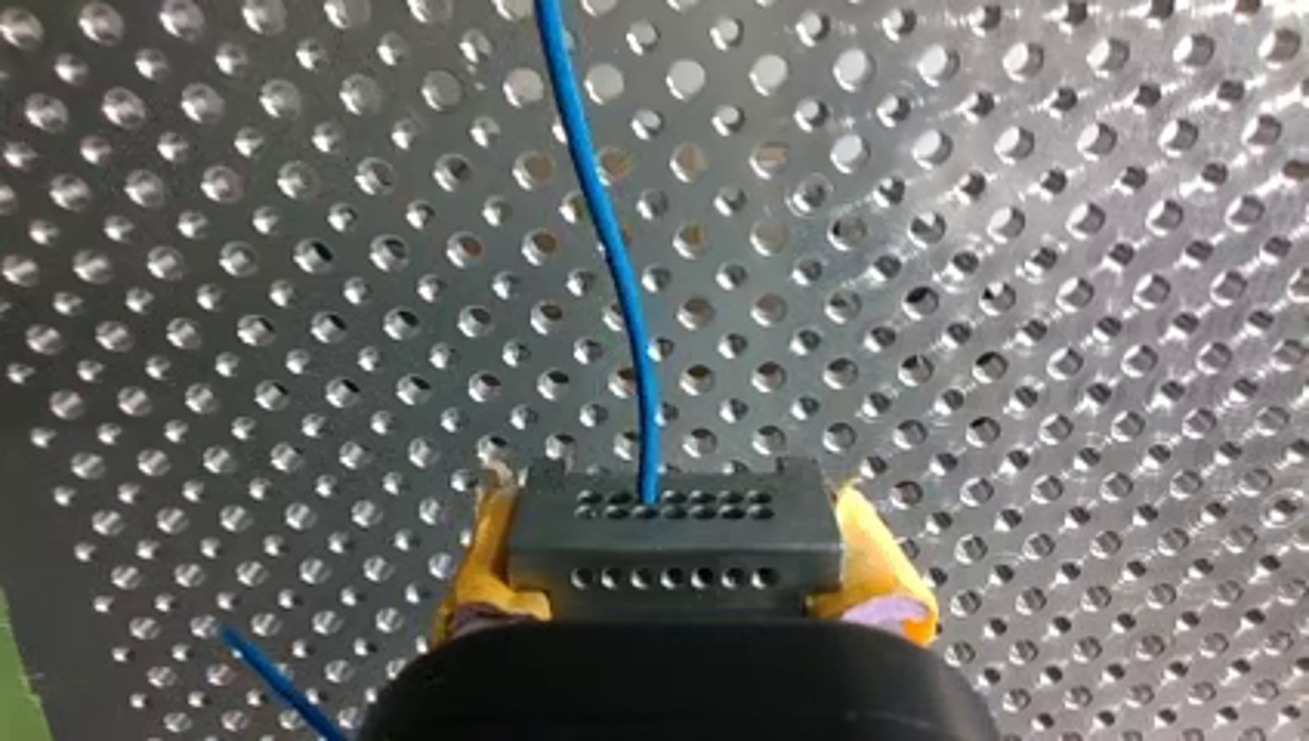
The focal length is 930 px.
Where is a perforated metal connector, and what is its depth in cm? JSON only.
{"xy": [730, 551], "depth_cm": 11.2}
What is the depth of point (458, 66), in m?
0.225
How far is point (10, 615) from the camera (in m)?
0.297
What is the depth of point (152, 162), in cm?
23.7
